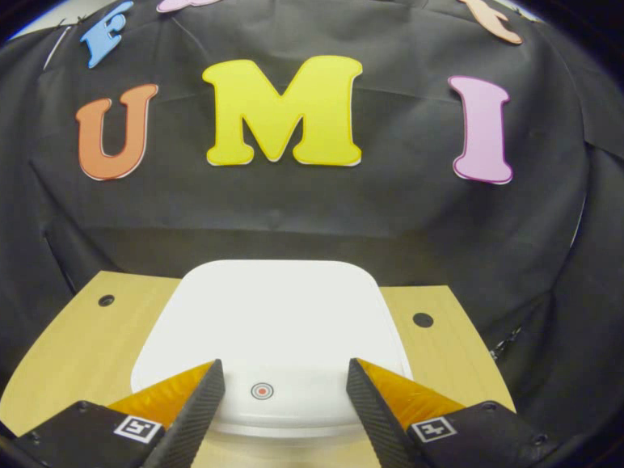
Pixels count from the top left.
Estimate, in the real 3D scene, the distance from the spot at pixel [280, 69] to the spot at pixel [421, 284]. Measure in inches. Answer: 28.6 inches
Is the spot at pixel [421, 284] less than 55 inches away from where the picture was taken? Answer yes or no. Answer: yes
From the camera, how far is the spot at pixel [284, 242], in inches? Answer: 24.1 inches
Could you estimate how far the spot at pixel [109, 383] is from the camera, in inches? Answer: 11.9 inches
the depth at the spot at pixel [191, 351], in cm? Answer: 15.5 centimeters
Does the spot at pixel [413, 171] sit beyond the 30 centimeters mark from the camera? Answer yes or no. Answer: yes
